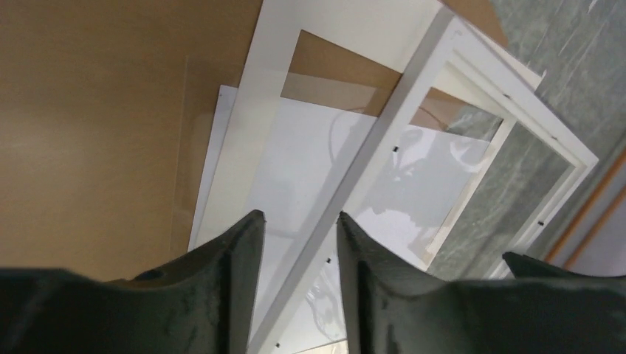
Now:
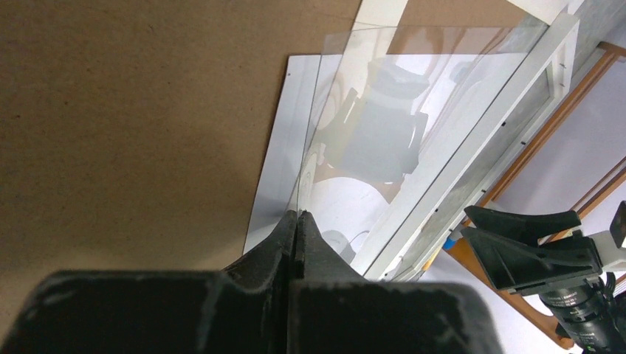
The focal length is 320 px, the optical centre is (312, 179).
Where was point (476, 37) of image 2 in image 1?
[420, 116]
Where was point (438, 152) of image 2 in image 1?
[426, 205]
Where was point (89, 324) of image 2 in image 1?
on the gripper
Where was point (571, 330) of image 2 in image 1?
out of view
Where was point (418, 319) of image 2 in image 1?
on the gripper
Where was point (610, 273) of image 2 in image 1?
out of view
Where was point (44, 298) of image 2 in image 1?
on the gripper
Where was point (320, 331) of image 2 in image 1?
on the gripper
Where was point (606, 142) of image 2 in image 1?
out of view
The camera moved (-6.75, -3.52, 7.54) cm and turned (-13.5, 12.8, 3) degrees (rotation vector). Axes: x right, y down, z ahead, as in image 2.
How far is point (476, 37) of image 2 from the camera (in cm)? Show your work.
In image 1: (420, 116)
Lens distortion: small
Corrected for the turn = (420, 116) rotated by (13.5, -12.8, -3) degrees = (344, 33)
Disparity in x = 344 - 476 = -132 px
Pixels from centre = 344 - 312 = 32 px
Depth = (focal length · move right - pixels from centre · move ahead) / disparity = (320 · (-6.75) - 32 · 7.54) / (-132) = (-2160 - 241.28) / (-132) = -2401.28 / (-132) = 18.2 cm
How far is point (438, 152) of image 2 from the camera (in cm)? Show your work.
In image 1: (426, 205)
Lens distortion: small
Corrected for the turn = (426, 205) rotated by (13.5, -12.8, -3) degrees = (350, 126)
Disparity in x = 350 - 438 = -88 px
Pixels from centre = 350 - 312 = 38 px
Depth = (focal length · move right - pixels from centre · move ahead) / disparity = (320 · (-6.75) - 38 · 7.54) / (-88) = (-2160 - 286.52) / (-88) = -2446.52 / (-88) = 27.8 cm
